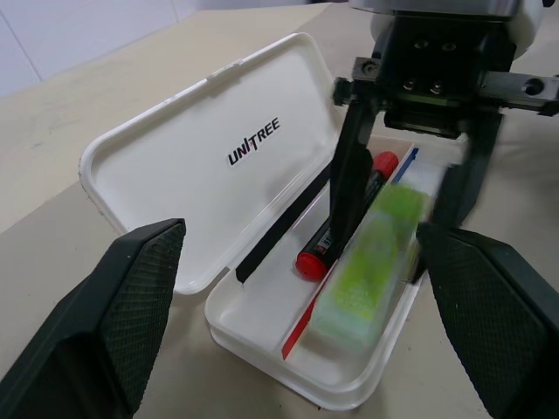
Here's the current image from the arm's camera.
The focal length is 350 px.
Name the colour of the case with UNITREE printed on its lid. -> White
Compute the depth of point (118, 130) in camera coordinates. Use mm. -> 155 millimetres
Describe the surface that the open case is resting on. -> A plain, light beige-grey tabletop
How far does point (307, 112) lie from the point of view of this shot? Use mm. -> 252 millimetres
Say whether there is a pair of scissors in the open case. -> No, there are no scissors visible in the case.
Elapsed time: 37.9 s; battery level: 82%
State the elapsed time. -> 37.9 s
